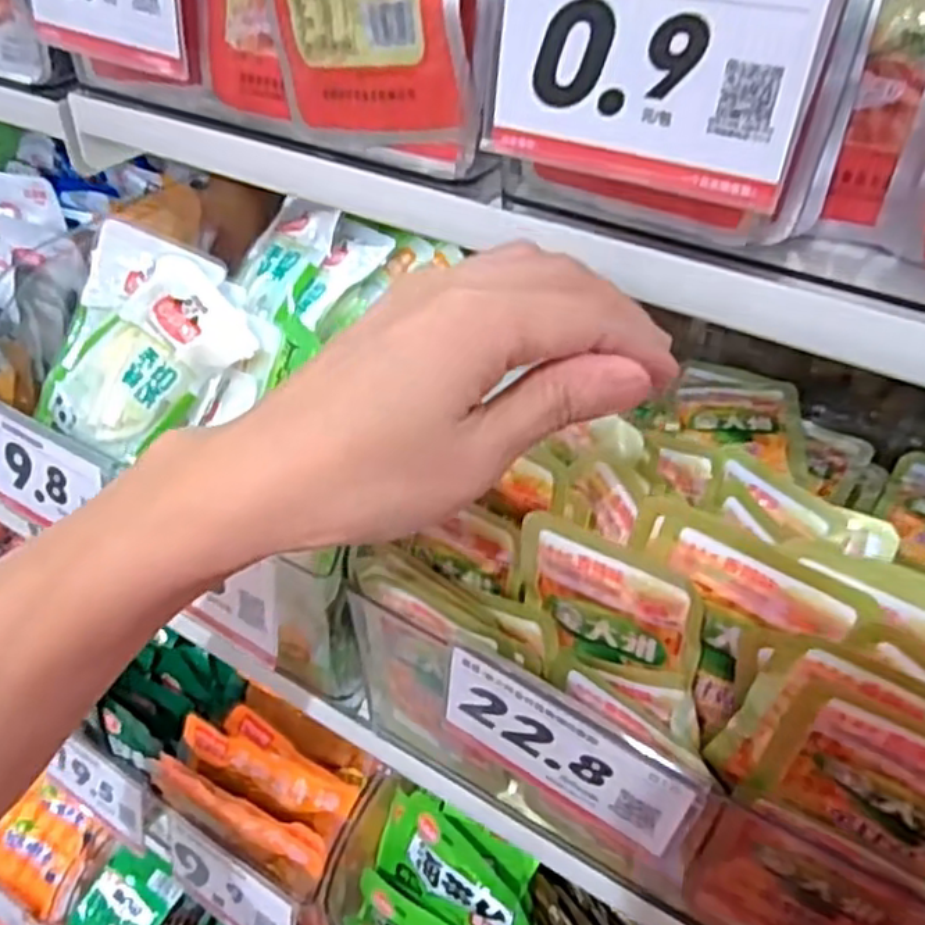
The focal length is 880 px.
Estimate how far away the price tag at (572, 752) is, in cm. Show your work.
Edges: (447, 677), (686, 822)
Real size ~ 10.3 cm
Size in pixels = sqrt((686 - 447)**2 + (822 - 677)**2) = 280 px
Depth = focal length * real size / size in pixels = 880 * 10.3 / 280 = 32.4 cm
